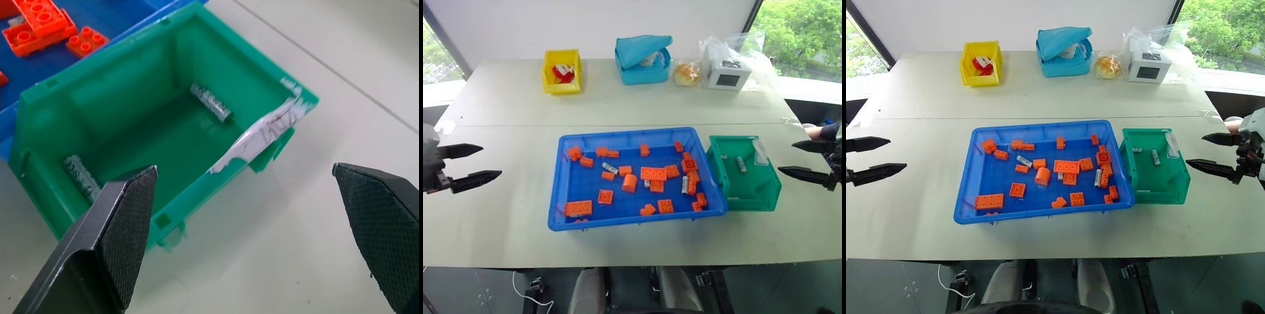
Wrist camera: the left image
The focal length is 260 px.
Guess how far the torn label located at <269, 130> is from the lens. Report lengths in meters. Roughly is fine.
0.17 metres.

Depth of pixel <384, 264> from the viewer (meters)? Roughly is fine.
0.07 metres.

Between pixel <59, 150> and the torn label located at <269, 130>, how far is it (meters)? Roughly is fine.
0.16 metres.

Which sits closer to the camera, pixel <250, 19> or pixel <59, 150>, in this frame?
Pixel <59, 150>.

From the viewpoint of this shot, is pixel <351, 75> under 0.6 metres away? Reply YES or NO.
YES.

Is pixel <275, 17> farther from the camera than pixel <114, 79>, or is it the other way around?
Pixel <275, 17>.

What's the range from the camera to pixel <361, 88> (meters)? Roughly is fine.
0.28 metres.

